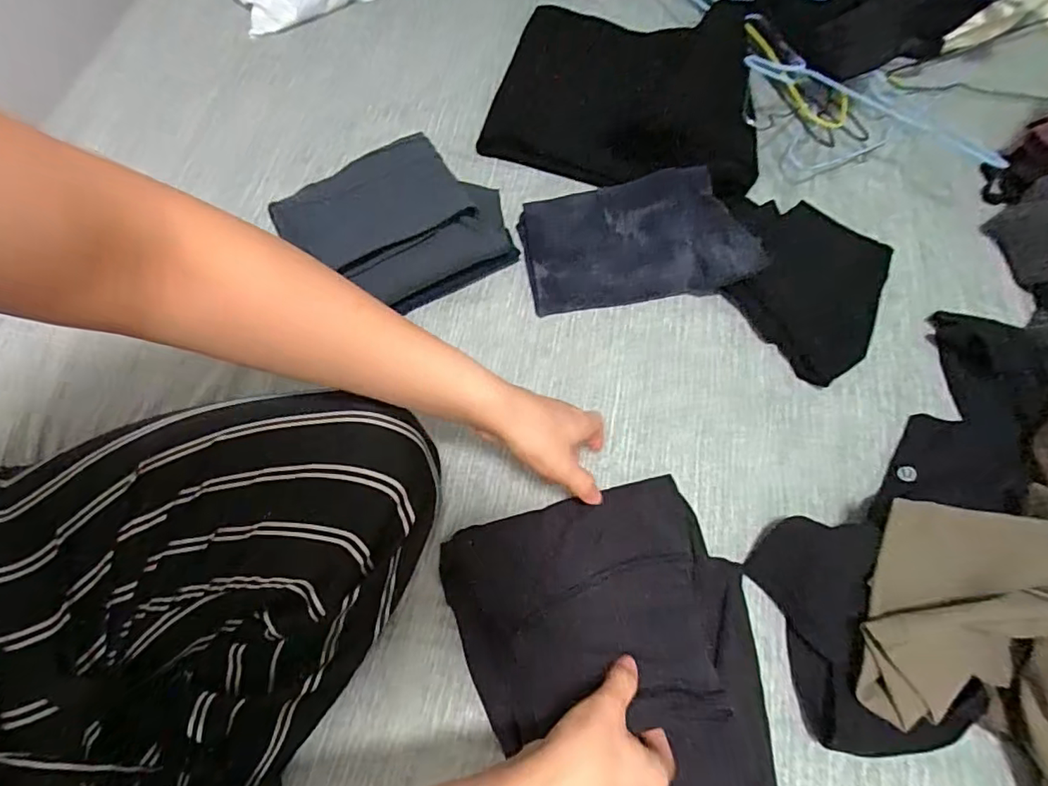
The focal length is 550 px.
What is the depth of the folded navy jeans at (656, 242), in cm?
57.1
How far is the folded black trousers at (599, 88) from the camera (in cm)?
64.5
